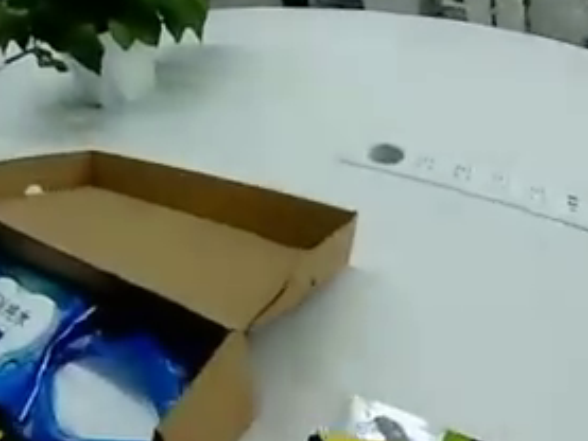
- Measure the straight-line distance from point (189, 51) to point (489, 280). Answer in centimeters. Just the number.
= 73
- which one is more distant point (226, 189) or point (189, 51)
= point (189, 51)
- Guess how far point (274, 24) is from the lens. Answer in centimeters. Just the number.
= 92
